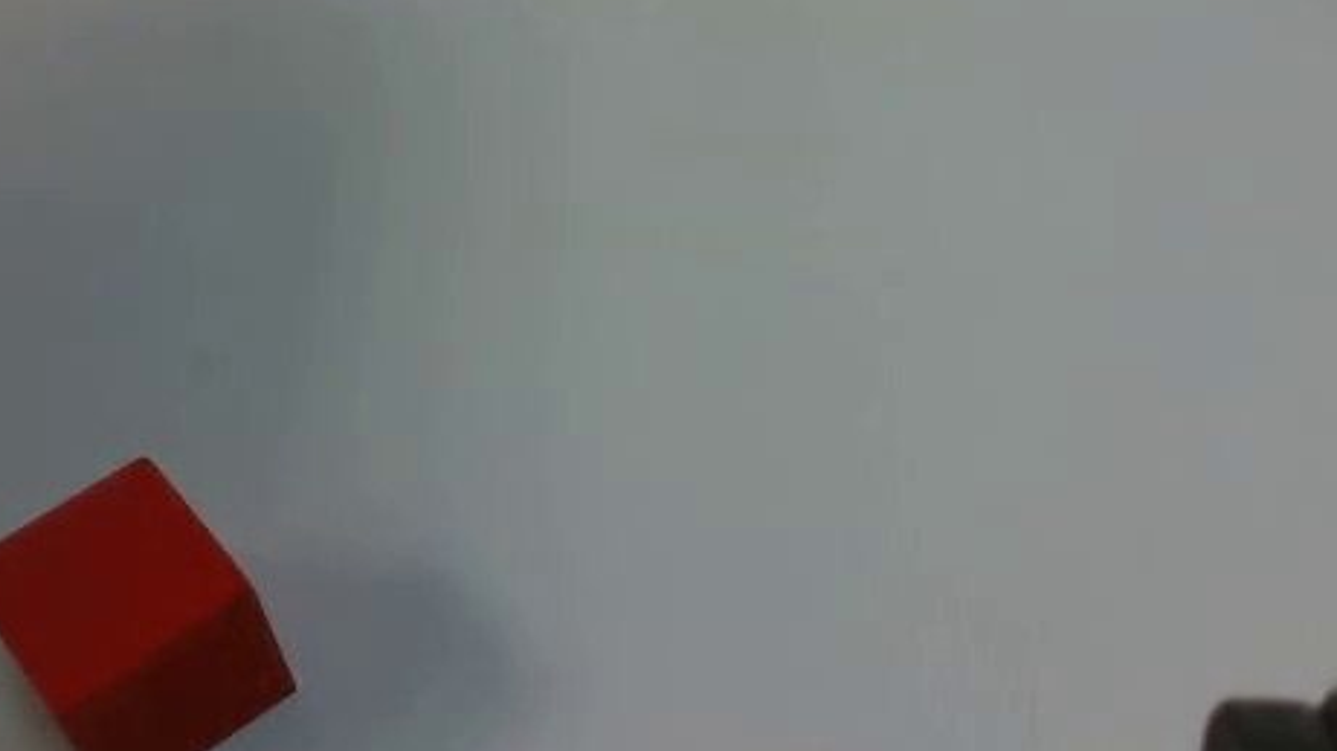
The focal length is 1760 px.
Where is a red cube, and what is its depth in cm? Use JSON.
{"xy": [117, 601], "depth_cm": 39.8}
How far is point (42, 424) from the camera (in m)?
0.50
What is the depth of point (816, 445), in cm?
47.7
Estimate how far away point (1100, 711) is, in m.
0.42
